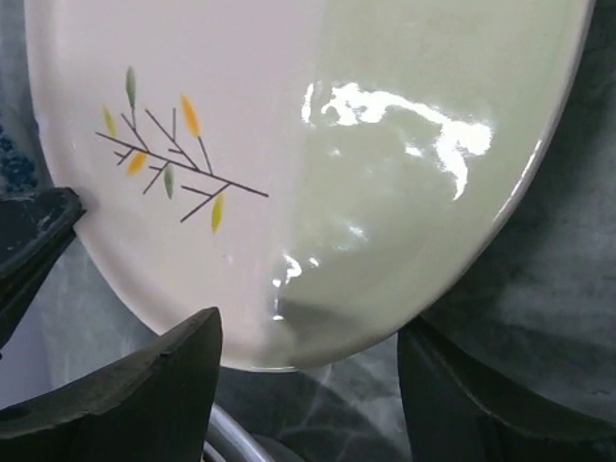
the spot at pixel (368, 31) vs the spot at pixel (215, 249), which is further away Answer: Of the spot at pixel (368, 31) and the spot at pixel (215, 249), the more distant from the viewpoint is the spot at pixel (215, 249).
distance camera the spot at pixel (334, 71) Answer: Along the camera's viewing axis, the spot at pixel (334, 71) is 13.7 centimetres out.
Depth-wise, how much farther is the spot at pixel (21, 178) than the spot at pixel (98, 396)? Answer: Relative to the camera, the spot at pixel (21, 178) is deeper than the spot at pixel (98, 396) by 22.5 centimetres.
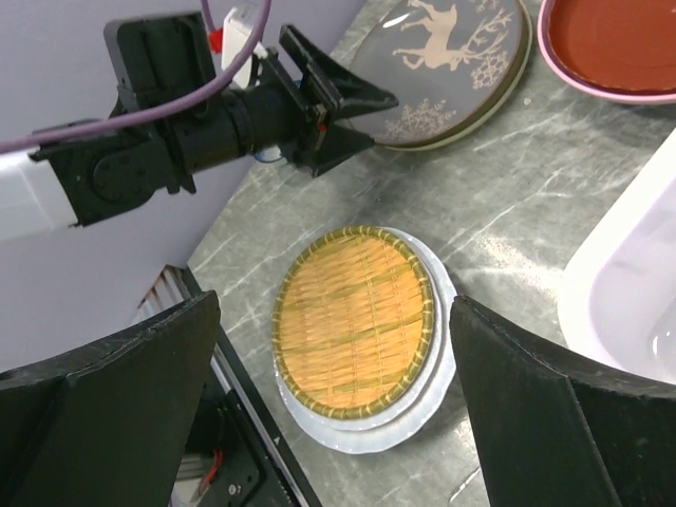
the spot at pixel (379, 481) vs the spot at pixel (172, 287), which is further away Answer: Of the spot at pixel (379, 481) and the spot at pixel (172, 287), the more distant from the viewpoint is the spot at pixel (172, 287).
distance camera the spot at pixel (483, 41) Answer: Along the camera's viewing axis, the spot at pixel (483, 41) is 43.1 centimetres out.
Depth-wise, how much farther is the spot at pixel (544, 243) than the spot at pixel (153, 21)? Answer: Relative to the camera, the spot at pixel (544, 243) is deeper than the spot at pixel (153, 21) by 7.0 centimetres.
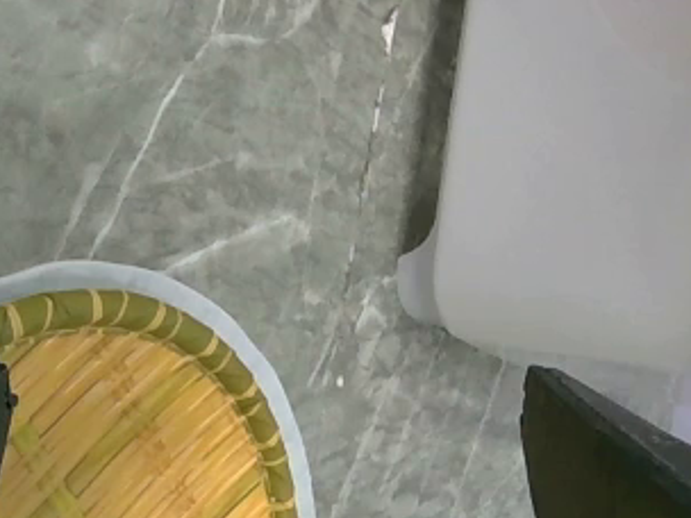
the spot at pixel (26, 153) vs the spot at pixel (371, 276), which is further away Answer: Of the spot at pixel (26, 153) and the spot at pixel (371, 276), the more distant from the viewpoint is the spot at pixel (371, 276).
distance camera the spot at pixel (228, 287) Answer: Along the camera's viewing axis, the spot at pixel (228, 287) is 32.4 centimetres out.
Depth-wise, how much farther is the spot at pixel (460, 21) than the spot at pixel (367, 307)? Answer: Relative to the camera, the spot at pixel (460, 21) is deeper than the spot at pixel (367, 307) by 7.0 centimetres.
